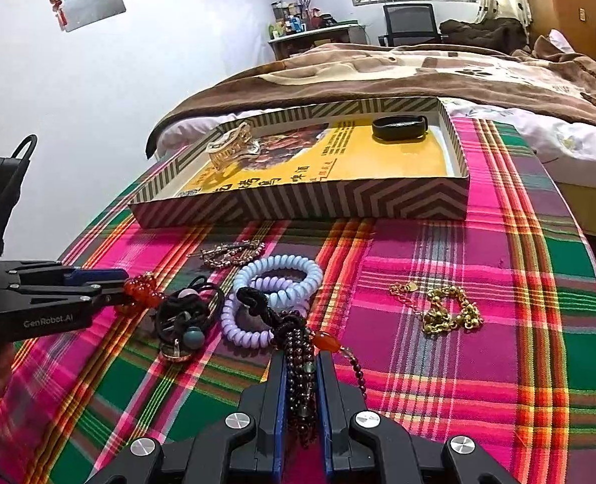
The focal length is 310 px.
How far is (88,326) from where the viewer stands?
0.147 m

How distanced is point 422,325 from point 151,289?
0.582 feet

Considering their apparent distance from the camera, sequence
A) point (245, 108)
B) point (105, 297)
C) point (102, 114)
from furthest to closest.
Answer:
point (102, 114), point (245, 108), point (105, 297)

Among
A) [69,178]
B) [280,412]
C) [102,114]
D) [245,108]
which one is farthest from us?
[102,114]

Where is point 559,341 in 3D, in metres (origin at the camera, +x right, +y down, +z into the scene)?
(0.137, 0.046, 0.111)

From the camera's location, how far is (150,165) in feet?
4.995

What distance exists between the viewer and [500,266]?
0.161 metres

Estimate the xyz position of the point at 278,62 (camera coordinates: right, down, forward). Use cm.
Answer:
(-7.8, -74.4, 111.4)

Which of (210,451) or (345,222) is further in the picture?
(345,222)

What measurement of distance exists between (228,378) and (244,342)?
22 millimetres

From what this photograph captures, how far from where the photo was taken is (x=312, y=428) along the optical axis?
0.095 meters

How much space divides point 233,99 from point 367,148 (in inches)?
27.94

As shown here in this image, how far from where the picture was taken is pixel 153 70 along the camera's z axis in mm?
1419

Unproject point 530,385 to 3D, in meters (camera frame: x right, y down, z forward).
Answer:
(0.110, 0.062, 0.101)

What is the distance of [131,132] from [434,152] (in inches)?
61.71

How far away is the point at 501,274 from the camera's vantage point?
6.11 inches

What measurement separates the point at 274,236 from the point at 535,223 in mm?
203

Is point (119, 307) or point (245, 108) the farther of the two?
point (245, 108)

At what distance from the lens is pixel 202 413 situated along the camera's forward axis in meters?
0.135

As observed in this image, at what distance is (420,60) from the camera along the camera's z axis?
1.028m

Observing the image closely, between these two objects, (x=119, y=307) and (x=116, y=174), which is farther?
(x=116, y=174)

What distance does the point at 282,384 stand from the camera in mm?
91

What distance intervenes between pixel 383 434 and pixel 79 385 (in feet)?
0.707
